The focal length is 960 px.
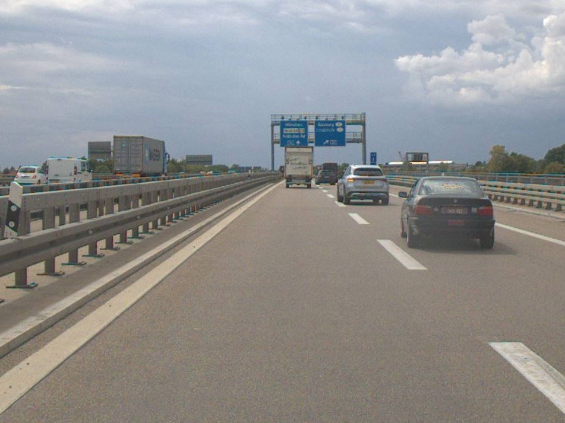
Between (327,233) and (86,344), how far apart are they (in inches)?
558

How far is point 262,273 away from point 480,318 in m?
4.65

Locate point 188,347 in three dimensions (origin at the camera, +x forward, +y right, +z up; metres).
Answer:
(8.31, -0.80, -1.10)

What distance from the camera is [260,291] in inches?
466

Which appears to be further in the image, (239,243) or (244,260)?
(239,243)

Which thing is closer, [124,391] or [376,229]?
[124,391]

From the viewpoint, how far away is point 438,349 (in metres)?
8.10

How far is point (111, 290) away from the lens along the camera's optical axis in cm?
1176

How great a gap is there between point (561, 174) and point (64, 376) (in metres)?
31.6

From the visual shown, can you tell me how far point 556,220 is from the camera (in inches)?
1110

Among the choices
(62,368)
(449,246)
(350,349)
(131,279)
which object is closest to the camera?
(62,368)

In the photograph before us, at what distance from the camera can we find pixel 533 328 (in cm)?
897

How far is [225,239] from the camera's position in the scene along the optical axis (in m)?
19.9

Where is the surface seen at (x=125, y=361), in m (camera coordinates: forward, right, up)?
(7.57, -1.22, -1.10)

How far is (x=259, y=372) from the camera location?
7269mm

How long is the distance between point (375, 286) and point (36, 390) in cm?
627

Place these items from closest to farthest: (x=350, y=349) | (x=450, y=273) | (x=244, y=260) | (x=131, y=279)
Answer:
(x=350, y=349) → (x=131, y=279) → (x=450, y=273) → (x=244, y=260)

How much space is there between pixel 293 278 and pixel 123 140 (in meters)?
66.5

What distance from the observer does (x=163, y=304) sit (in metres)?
10.8

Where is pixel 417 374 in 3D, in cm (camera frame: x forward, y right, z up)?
(717, 101, -115)

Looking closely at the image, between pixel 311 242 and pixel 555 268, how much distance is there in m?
5.98

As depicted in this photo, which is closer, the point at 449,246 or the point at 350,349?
the point at 350,349

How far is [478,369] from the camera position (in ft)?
24.0
